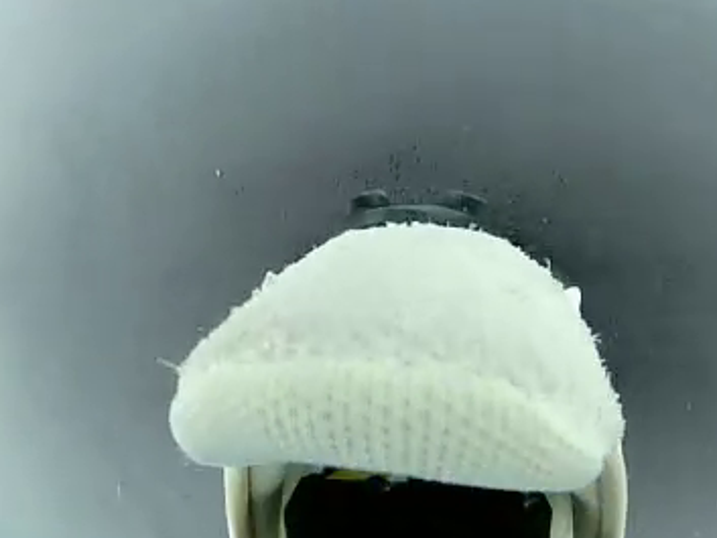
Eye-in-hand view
* **the surface at (384, 212) range from camera:** 14 cm
* **the surface at (88, 504) range from camera:** 18 cm
* **the surface at (413, 78) range from camera:** 14 cm
